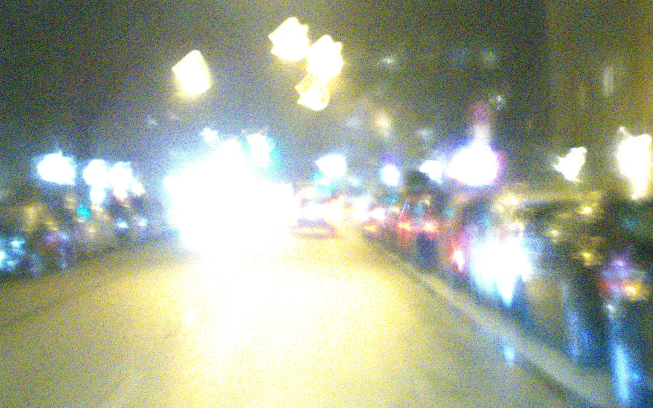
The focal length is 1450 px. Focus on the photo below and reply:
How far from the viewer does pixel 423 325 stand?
16.4m

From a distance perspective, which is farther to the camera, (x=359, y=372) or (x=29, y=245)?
(x=29, y=245)

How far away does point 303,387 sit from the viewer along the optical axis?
441 inches

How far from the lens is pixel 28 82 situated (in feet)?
151

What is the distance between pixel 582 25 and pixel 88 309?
52.1m

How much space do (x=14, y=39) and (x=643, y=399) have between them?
36.0 m

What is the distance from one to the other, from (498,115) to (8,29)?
49.1ft

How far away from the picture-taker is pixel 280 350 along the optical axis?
46.0ft

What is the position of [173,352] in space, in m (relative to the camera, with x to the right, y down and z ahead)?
(-1.42, 1.38, 13.48)

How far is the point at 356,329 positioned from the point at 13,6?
2777 cm

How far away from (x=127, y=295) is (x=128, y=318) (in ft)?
11.9

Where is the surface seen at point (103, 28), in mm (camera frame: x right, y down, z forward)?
(-8257, -6480, 53715)

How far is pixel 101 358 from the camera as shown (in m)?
13.0

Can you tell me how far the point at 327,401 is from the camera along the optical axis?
409 inches

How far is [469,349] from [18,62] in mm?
30208

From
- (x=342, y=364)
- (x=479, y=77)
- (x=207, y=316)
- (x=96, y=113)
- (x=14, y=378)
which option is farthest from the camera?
(x=96, y=113)

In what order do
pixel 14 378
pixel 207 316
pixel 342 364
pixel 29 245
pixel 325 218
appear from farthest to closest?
pixel 325 218
pixel 29 245
pixel 207 316
pixel 342 364
pixel 14 378

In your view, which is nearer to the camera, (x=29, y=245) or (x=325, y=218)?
(x=29, y=245)

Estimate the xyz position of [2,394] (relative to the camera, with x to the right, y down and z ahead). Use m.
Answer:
(-2.42, 1.41, 10.81)

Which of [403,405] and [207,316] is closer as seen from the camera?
[403,405]

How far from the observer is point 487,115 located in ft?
128

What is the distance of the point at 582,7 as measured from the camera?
220 ft

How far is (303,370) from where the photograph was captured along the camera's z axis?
12.4 m
